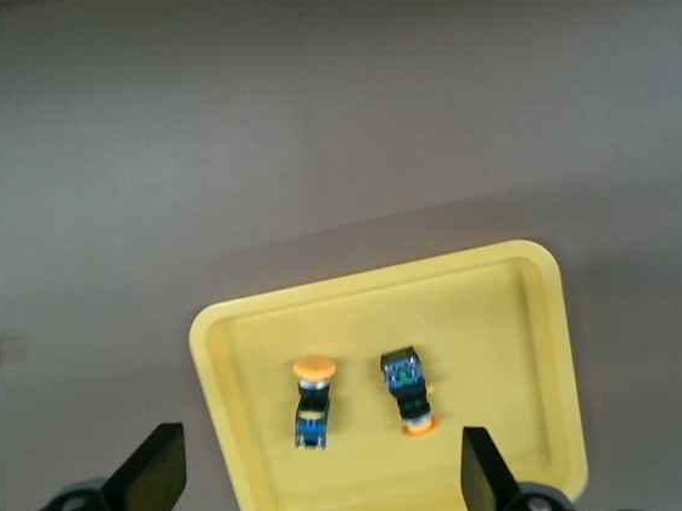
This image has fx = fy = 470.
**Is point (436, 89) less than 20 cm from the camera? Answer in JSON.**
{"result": false}

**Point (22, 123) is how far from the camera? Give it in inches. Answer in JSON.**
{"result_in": 17.3}

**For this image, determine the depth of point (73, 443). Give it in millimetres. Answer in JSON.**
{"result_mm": 488}

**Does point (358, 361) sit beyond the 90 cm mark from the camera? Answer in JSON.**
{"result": false}

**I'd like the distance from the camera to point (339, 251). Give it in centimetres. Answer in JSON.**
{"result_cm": 43.5}

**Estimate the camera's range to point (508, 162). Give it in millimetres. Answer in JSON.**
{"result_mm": 410}

